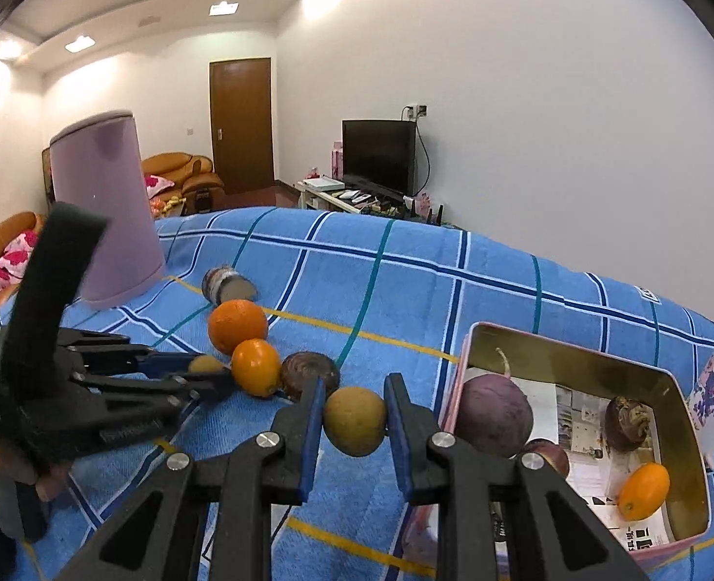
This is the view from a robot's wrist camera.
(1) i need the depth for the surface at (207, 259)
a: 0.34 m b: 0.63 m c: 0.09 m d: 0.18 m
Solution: a: 0.34 m
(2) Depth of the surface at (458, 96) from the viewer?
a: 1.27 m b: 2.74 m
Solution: a: 1.27 m
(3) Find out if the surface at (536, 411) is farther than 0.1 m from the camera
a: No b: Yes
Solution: b: Yes
